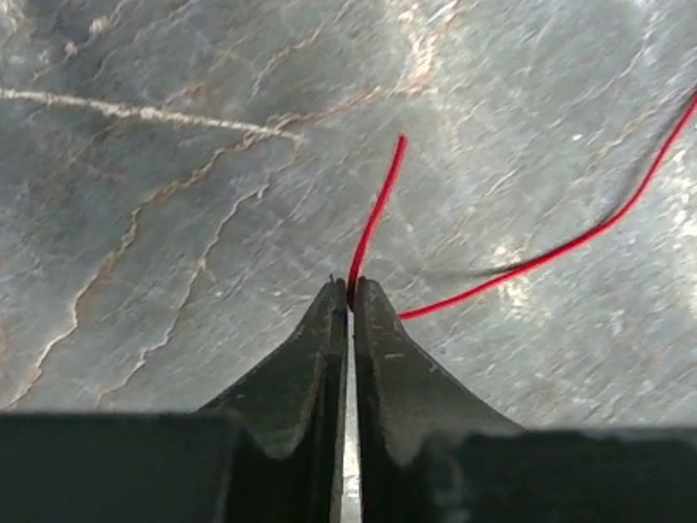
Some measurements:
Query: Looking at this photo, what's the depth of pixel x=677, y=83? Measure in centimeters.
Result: Approximately 18 centimeters.
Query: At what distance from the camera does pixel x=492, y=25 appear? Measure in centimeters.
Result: Approximately 16 centimeters.
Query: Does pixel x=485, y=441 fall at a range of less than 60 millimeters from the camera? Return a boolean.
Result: True
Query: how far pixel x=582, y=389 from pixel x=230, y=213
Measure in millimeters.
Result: Approximately 143 millimeters.
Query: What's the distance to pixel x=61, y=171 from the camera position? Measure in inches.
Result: Approximately 6 inches.
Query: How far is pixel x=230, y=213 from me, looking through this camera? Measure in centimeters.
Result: Approximately 16 centimeters.
